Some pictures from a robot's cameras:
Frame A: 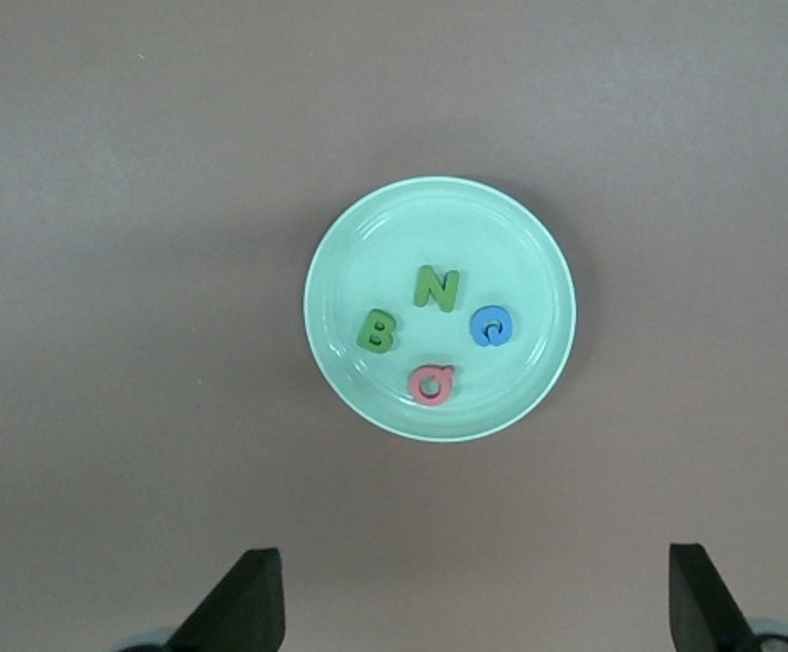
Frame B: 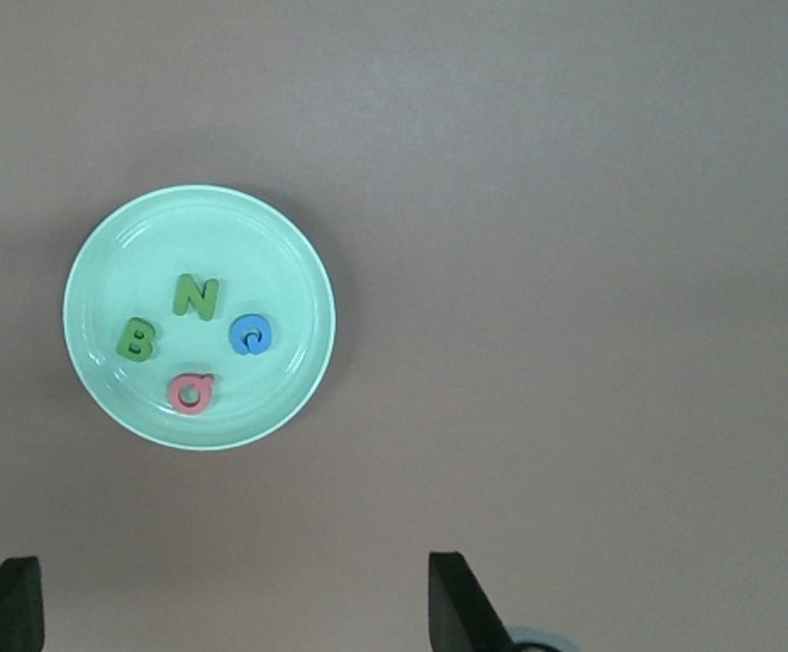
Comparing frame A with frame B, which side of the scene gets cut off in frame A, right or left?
Right.
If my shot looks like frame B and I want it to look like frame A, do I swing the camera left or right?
Left.
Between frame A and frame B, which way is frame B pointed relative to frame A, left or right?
Right.
